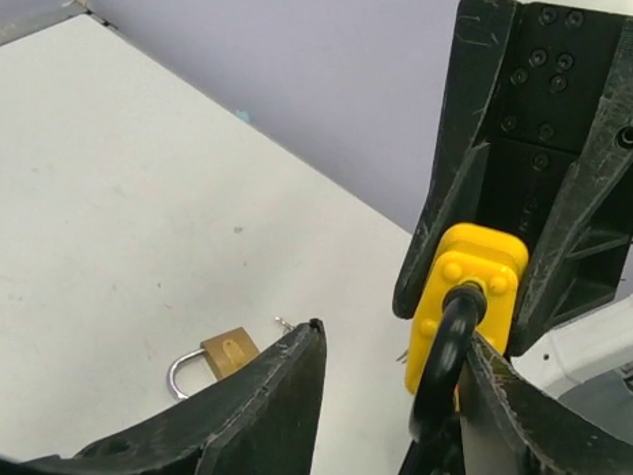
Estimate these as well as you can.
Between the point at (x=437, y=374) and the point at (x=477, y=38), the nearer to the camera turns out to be the point at (x=437, y=374).
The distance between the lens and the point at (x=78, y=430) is 0.563 m.
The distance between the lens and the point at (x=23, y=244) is 0.665 m.
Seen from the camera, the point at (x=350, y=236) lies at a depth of 0.837 m.
